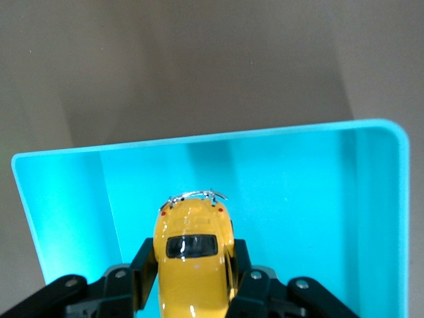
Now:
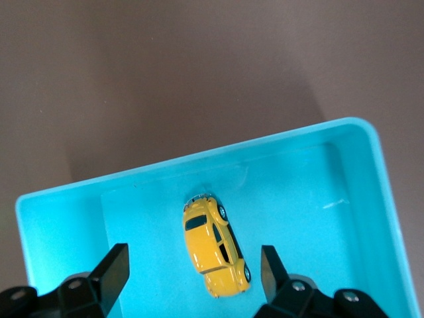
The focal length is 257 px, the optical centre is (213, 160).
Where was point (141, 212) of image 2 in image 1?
[142, 174]
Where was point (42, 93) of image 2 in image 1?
[32, 27]
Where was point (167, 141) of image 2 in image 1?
[174, 104]
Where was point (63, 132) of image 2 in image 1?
[59, 78]
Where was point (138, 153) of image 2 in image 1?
[141, 112]
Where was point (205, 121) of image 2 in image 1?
[217, 87]
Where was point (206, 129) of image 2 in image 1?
[217, 97]
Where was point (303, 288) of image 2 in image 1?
on the gripper
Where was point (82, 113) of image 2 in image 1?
[79, 59]
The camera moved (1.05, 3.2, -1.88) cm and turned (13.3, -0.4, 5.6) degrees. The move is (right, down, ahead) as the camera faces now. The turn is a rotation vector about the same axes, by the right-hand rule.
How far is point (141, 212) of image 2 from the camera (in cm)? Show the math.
Match in image 1: (142, 174)
Lens distortion: small
Without the rotation = (142, 174) rotated by (-13.3, 0.4, -5.6) degrees = (146, 243)
Disparity in y = 243 - 212 = 31 px
Pixels from centre = 243 - 160 = 83 px
Depth = (focal length · move down - pixels from centre · move ahead) / disparity = (257 · 3.2 - 83 · (-1.88)) / 31 = (822.4 - (-156.04)) / 31 = 978.44 / 31 = 31.6 cm
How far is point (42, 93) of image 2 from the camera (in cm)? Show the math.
Match in image 1: (32, 27)
Lens distortion: small
Without the rotation = (32, 27) rotated by (-13.3, 0.4, -5.6) degrees = (40, 112)
Disparity in y = 112 - 93 = 19 px
Pixels from centre = 112 - 160 = -48 px
Depth = (focal length · move down - pixels from centre · move ahead) / disparity = (257 · 3.2 - (-48) · (-1.88)) / 19 = (822.4 - 90.24) / 19 = 732.16 / 19 = 38.5 cm
